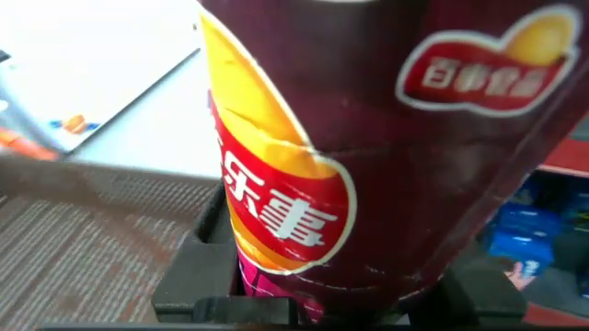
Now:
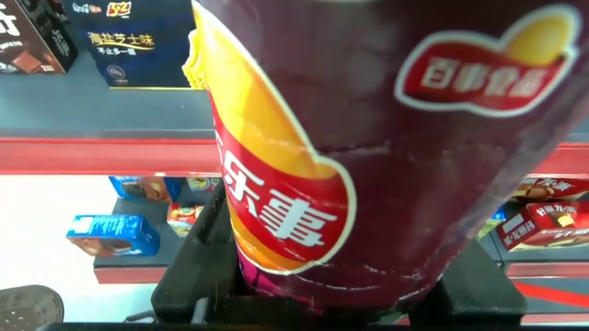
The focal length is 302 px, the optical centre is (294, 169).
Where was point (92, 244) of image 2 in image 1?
hidden
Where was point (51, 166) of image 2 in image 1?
hidden
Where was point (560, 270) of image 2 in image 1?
out of view
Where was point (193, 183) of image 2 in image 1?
hidden
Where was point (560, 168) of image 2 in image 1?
out of view
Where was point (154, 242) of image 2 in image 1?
hidden
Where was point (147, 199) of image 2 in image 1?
hidden
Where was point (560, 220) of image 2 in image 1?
out of view
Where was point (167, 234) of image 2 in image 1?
hidden
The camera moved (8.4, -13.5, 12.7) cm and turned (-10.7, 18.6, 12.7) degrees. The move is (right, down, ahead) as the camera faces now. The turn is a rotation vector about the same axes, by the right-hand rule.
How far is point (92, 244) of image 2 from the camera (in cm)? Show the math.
Same point in image 1: hidden, so can't triangulate
Estimated depth: about 60.1 cm
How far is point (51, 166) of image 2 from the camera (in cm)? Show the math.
Same point in image 1: hidden, so can't triangulate
Estimated depth: about 30.5 cm
